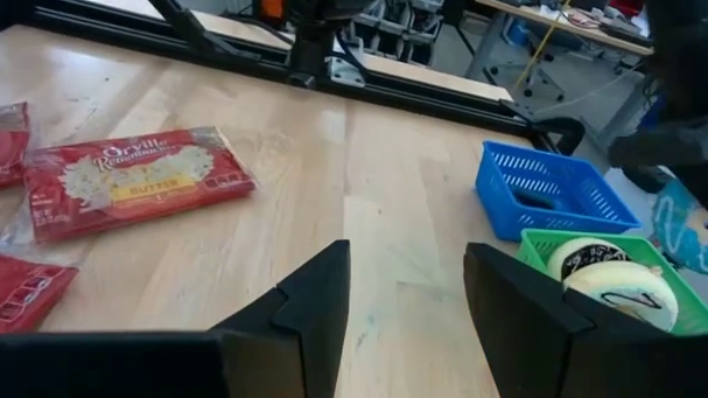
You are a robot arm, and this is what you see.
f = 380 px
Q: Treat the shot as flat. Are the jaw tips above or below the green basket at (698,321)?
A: above
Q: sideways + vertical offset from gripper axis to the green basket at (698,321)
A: right by 27.0 cm, down by 16.1 cm
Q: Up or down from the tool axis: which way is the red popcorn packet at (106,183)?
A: down
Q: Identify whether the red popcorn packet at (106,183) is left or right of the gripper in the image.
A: left
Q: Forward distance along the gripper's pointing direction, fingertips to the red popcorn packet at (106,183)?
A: 18.2 cm
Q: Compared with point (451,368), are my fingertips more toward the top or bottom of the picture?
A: top
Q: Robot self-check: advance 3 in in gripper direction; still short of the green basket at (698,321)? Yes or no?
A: yes
